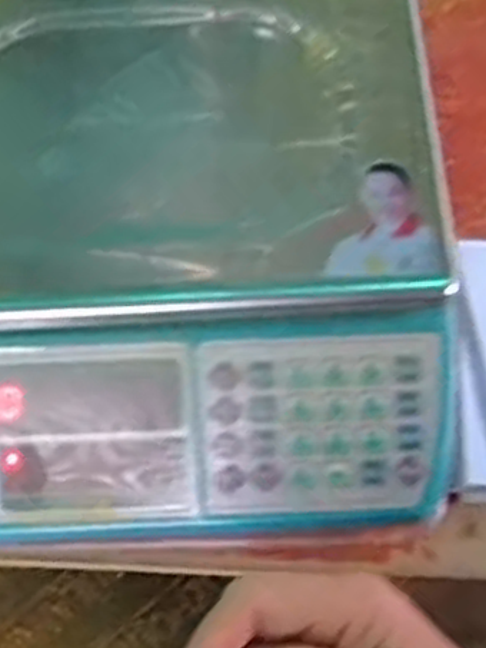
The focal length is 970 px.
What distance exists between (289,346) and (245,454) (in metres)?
0.058

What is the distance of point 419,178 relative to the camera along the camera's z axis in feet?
1.616

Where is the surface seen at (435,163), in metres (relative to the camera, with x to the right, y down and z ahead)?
(0.097, -0.080, 0.497)

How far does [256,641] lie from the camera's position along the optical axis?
35.6 centimetres

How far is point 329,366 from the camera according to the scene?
48.1 cm

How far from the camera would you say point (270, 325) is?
474 mm

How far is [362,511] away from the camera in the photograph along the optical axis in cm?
48.6

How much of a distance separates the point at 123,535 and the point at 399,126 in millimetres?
258

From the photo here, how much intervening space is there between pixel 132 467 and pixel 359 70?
24.0 cm

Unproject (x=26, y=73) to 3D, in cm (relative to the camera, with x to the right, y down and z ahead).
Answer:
(-11.3, -13.0, 51.7)

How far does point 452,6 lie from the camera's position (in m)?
0.668

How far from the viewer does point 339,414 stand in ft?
1.573

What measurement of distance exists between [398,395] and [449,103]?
9.67 inches

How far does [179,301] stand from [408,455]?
0.137 m

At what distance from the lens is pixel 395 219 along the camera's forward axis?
0.483m

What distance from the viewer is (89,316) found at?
477mm

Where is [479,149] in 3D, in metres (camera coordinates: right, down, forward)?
(0.149, -0.110, 0.621)
